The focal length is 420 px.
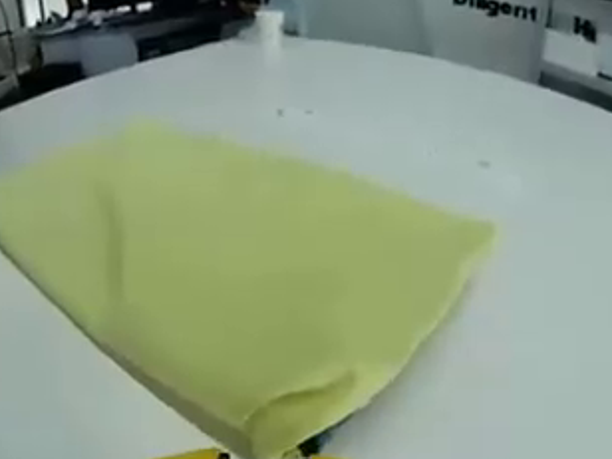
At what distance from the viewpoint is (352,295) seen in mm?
205

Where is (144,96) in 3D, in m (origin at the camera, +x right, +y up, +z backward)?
(-0.224, 0.194, -0.547)

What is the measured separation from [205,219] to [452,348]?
16.7 cm

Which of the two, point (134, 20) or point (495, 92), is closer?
point (495, 92)

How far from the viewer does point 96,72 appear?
7.184 feet

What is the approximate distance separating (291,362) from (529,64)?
99.51 inches

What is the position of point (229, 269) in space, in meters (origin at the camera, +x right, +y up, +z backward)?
(-0.041, -0.021, -0.222)

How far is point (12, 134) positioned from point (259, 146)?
1.166ft

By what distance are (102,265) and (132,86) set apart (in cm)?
49.2

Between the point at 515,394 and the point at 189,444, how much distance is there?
142mm

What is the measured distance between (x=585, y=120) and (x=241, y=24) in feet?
6.860

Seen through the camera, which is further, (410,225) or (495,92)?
(495,92)

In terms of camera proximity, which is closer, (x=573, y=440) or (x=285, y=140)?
(x=573, y=440)

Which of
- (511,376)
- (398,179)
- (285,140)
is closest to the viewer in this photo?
(511,376)

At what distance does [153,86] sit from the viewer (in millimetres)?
601

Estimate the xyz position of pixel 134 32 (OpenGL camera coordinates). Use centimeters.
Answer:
(-86.8, 106.1, -191.5)

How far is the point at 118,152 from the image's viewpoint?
14.21 inches

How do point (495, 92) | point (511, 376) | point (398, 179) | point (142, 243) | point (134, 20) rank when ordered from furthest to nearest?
point (134, 20) > point (495, 92) > point (398, 179) > point (142, 243) > point (511, 376)

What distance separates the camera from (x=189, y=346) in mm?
176

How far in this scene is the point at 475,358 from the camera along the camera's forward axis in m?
0.182

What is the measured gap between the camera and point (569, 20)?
181.5 cm

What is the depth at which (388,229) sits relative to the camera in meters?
0.259

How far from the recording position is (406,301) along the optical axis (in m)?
0.201
